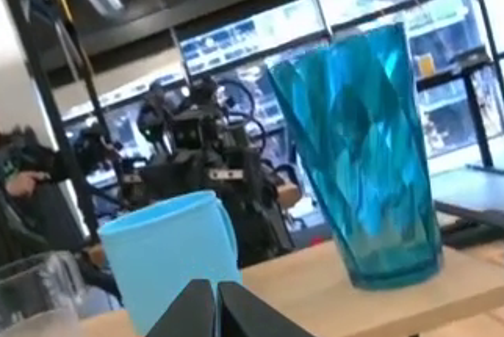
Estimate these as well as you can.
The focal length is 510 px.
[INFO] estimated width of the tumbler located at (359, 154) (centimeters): 7
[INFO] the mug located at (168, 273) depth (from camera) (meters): 0.32
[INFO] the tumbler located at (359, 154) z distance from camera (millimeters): 308
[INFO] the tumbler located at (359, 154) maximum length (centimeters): 16
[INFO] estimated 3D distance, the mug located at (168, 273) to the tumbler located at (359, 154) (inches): 5
